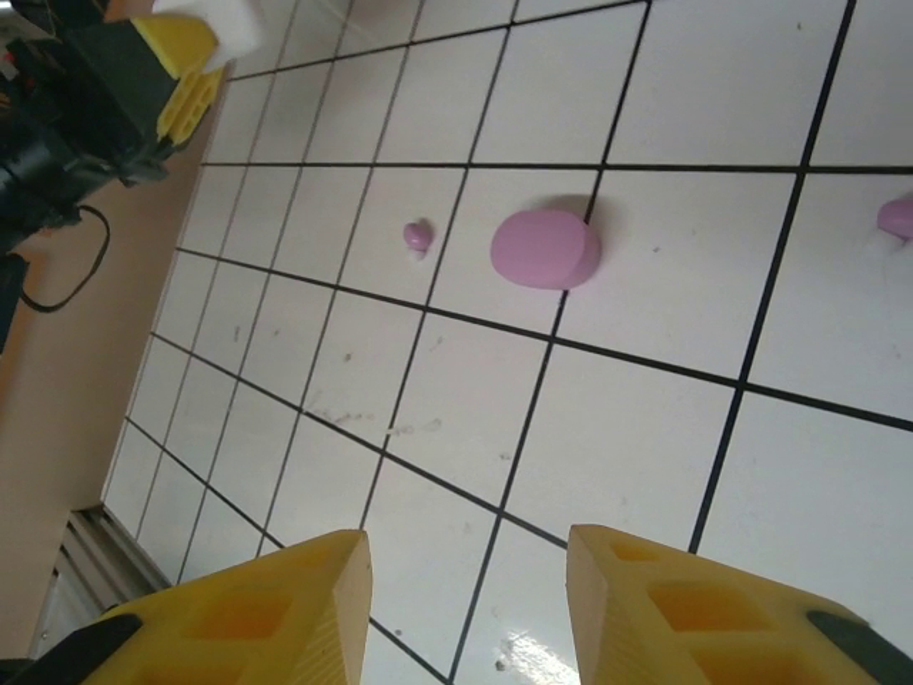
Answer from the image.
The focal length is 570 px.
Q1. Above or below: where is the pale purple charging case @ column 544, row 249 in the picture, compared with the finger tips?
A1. In the picture, the pale purple charging case @ column 544, row 249 is above the finger tips.

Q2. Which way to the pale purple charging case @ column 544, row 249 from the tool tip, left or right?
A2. From what I can see, right.

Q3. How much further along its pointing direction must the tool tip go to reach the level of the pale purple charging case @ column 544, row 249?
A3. Looks like 22.3 centimetres.

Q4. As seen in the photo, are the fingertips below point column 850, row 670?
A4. No.

